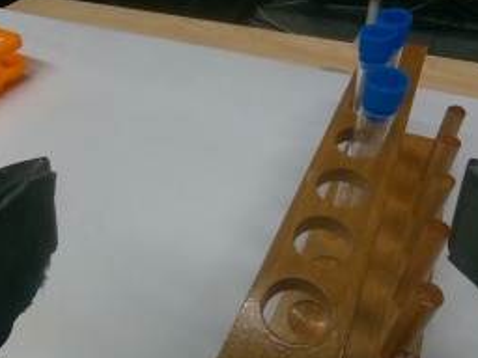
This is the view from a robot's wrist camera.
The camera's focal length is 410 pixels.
Operator: For a person standing where the camera is and facing the same way, which hand, left or right, is nearer to the blue cap at (385,88)?
Robot: right
Operator: If you cropped rows off the top of the photo one at a time, which of the blue-capped test tube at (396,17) or the blue cap at (385,88) would disappear first?
Robot: the blue-capped test tube
Operator: Drag the wooden rack at (344,299) horizontally toward the nearest side edge of the frame. Which of its sides is at the back, right or left?
Robot: left
